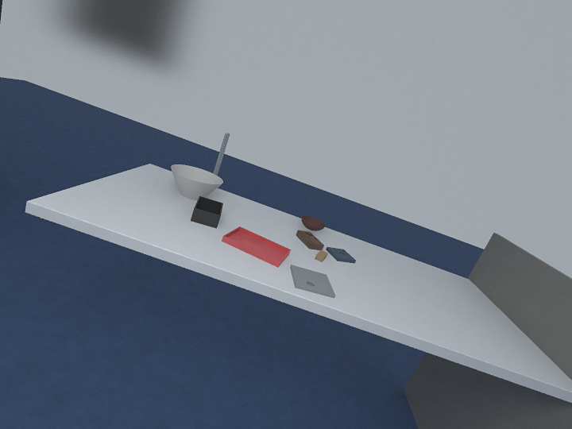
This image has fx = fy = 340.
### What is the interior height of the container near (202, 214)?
3.6 cm

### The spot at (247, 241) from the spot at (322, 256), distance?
23.0 cm

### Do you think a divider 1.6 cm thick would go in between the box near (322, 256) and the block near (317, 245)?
Yes

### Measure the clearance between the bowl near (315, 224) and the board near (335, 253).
12.8 cm

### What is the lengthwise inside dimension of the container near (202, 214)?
11.3 cm

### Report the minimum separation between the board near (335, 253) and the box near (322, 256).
3.4 cm

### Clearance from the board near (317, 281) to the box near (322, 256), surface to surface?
9.2 cm

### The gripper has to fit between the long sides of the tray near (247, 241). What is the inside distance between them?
10.6 cm

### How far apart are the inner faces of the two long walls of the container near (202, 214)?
6.8 cm

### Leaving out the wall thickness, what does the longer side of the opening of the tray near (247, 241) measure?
16.2 cm

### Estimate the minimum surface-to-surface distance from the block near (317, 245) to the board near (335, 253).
2.3 cm

